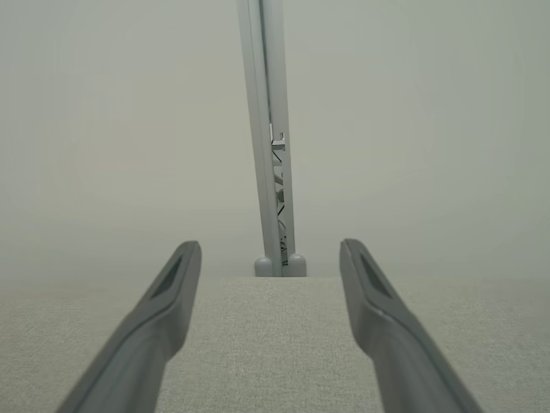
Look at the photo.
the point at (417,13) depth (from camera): 22.3 inches.
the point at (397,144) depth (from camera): 25.2 inches.
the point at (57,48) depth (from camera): 24.9 inches.
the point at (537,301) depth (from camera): 14.5 inches.
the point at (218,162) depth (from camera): 26.7 inches.
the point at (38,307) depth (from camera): 16.0 inches.
